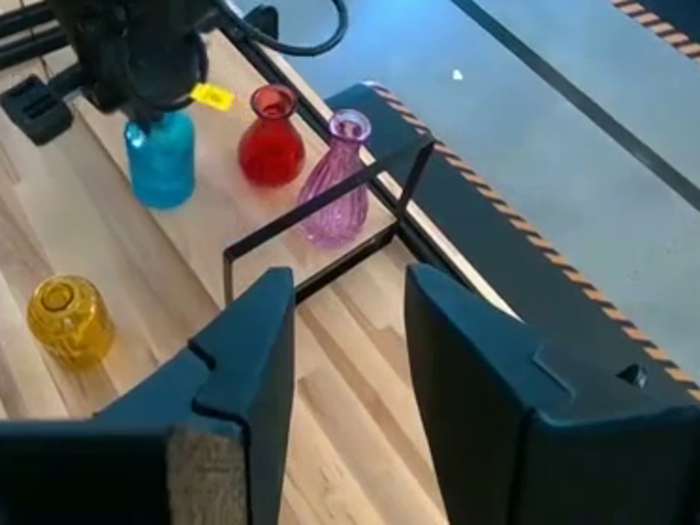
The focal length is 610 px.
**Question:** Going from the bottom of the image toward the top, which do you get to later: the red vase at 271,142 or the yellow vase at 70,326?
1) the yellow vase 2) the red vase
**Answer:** 2

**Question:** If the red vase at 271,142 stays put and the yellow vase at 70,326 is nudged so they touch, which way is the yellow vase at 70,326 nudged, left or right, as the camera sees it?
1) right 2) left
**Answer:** 1

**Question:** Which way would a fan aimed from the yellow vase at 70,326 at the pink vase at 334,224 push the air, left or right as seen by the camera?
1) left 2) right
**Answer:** 2

